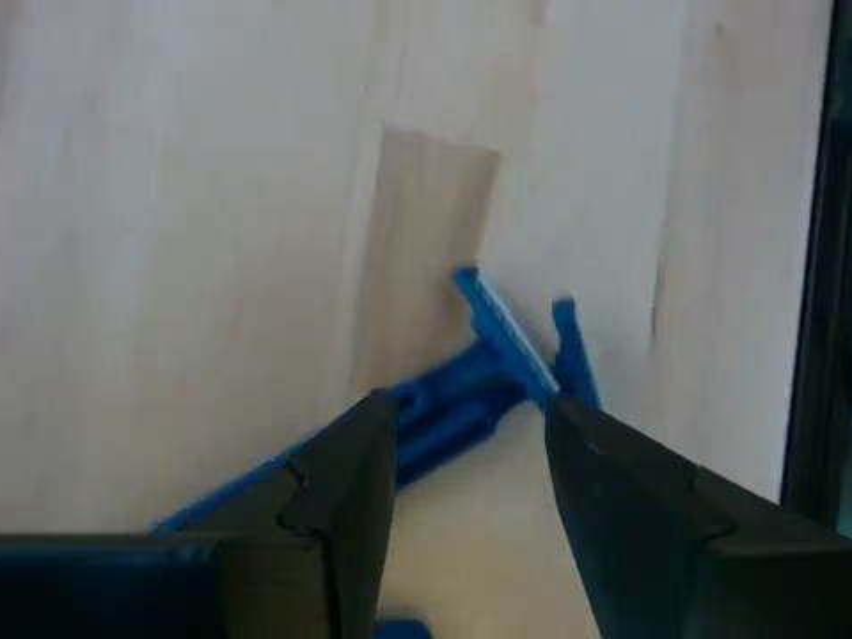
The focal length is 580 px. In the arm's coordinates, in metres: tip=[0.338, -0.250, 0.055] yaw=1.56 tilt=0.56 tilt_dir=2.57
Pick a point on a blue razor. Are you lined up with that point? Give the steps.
Blue razor: pixel (471, 362)
Spot straight below the gripper: (417, 417)
Gap right in the image ≈ 0.013 m
Gap up in the image ≈ 0.014 m
Image right, in the arm's axes = (cos(yaw), sin(yaw)) = (cos(1.56), sin(1.56)) = (0.011, 1.000)
Image up, in the arm's axes = (-sin(yaw), cos(yaw)) = (-1.000, 0.011)
Move = gap right × image right + gap up × image up = 0.013 × (0.011, 1.000) + 0.014 × (-1.000, 0.011) = (-0.014, 0.013) m
New position = tip + move = (0.338, -0.250) + (-0.014, 0.013) = (0.324, -0.237) m
Length of the move = √((-0.014)² + 0.013²) = 0.019 m
Lined up (within 0.02 m)? 0.019 < 0.02, so yes
